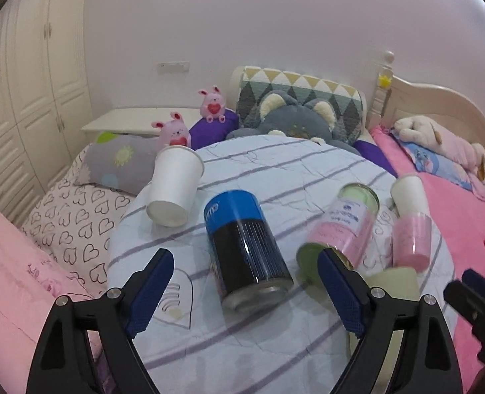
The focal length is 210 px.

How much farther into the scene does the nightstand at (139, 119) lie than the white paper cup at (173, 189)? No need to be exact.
94 cm

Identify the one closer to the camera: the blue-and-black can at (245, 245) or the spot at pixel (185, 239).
the blue-and-black can at (245, 245)

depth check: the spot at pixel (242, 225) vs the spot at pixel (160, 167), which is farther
the spot at pixel (160, 167)

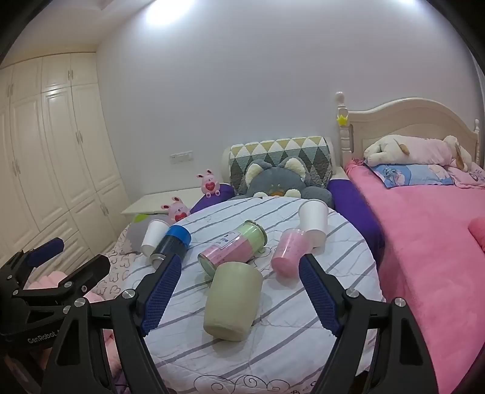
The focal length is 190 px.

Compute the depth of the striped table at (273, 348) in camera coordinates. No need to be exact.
20 cm

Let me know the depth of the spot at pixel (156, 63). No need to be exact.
114 cm

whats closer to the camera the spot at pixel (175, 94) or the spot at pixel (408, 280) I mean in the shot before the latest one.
the spot at pixel (408, 280)

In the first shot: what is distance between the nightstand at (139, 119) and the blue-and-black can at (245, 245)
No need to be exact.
133 cm

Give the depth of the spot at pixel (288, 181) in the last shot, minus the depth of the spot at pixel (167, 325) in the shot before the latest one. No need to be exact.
86 cm

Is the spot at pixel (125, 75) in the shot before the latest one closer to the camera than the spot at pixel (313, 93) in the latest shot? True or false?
false

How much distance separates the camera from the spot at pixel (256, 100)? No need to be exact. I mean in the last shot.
115 cm

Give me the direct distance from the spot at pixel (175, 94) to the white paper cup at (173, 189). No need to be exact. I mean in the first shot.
129 cm

